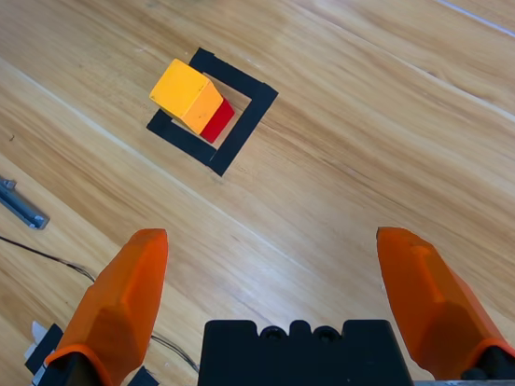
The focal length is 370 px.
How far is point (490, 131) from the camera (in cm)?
32.7
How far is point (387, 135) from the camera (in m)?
0.34
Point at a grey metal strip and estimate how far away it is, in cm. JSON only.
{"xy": [2, 189], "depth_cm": 39.8}
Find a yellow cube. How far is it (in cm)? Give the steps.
Pixel: (182, 93)
Opposite edges: (161, 76), (213, 114)
Size in the image = √((213 - 161)² + (114 - 76)²) = 64 px
Actual size ≈ 5.3 cm
Depth = focal length · actual size / size in the image = 370 · 5.3 / 64 = 30.6 cm
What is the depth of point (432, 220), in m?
0.33
